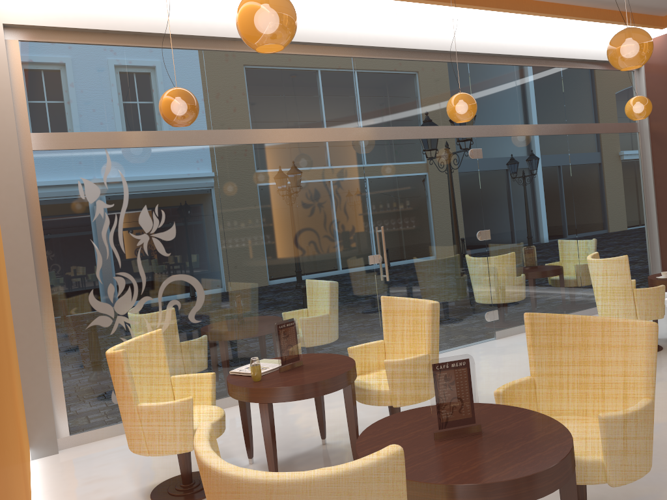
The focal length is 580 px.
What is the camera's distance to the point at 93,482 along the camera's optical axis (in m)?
4.06

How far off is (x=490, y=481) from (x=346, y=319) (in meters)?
4.19

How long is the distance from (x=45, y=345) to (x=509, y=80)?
6.03 m

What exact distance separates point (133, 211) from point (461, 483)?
4.02 metres

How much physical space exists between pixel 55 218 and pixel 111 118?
100cm

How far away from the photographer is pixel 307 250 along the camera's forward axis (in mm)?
5935

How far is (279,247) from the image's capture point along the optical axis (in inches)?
228

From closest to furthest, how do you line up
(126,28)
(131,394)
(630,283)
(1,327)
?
(1,327) < (131,394) < (126,28) < (630,283)

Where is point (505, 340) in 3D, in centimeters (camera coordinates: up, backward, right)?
(-110, -705, 210)

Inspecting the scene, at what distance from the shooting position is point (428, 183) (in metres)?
6.69

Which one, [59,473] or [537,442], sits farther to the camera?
[59,473]

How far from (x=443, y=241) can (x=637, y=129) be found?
3.99m

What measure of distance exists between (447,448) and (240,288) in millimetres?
3585

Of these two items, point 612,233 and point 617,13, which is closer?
point 617,13

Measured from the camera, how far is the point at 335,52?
20.1 feet

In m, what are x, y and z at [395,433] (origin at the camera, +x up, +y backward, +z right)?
(-0.80, -2.52, 0.27)

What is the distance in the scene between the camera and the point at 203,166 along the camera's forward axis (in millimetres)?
5439

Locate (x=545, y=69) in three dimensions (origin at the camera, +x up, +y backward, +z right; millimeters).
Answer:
(2379, -7630, 2801)

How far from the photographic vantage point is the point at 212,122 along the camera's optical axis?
18.0 ft

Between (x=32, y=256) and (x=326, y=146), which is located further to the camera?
(x=326, y=146)

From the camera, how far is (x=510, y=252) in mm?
7276

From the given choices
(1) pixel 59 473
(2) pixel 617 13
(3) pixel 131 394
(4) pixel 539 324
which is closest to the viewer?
(4) pixel 539 324

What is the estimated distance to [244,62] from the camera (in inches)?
222
